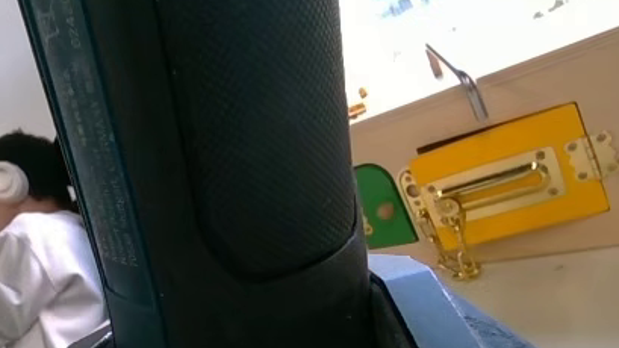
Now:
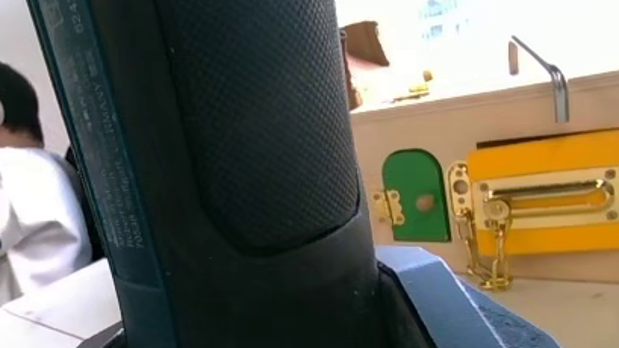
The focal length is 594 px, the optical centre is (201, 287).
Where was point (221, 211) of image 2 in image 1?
moved
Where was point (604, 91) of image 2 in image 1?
[515, 83]
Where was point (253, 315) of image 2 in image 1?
moved
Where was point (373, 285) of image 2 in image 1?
on the gripper
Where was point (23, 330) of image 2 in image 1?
out of view
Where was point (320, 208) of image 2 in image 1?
on the gripper
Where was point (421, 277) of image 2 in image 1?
on the gripper
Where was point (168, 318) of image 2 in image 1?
on the gripper
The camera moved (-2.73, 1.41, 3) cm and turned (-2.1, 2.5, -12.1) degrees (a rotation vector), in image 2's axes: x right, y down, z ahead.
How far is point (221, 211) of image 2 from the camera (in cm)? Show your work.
Same point in image 1: it moved, so can't triangulate
Depth ≈ 6.5 cm
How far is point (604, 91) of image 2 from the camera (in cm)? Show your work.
Same point in image 1: (515, 83)
Lens distortion: too large to triangulate
Depth ≈ 31.2 cm
